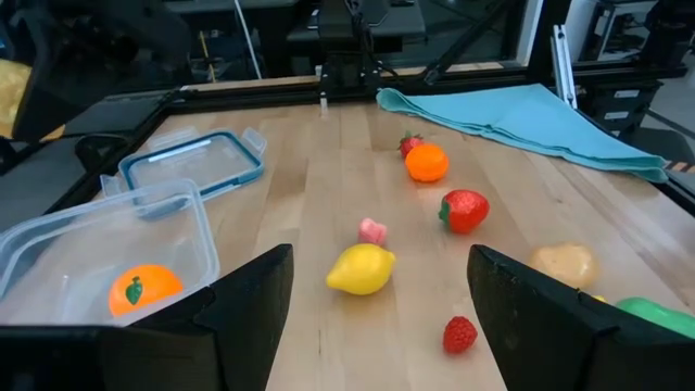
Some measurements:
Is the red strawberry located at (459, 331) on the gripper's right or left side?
Right, no doubt.
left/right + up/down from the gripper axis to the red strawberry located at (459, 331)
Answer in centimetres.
Move 7.1 centimetres right and 12.8 centimetres down.
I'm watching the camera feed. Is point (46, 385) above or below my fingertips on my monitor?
In the picture, point (46, 385) is below the fingertips.
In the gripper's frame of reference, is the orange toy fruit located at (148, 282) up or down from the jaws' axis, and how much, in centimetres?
Shift 10.1 centimetres down.
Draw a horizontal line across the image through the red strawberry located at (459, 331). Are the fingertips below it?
No.
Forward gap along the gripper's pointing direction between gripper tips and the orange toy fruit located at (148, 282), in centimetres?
The orange toy fruit located at (148, 282): 14.0 centimetres.
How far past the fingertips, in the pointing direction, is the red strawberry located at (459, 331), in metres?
Still 0.117 metres.
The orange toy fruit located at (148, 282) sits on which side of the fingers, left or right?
Confirmed: left.
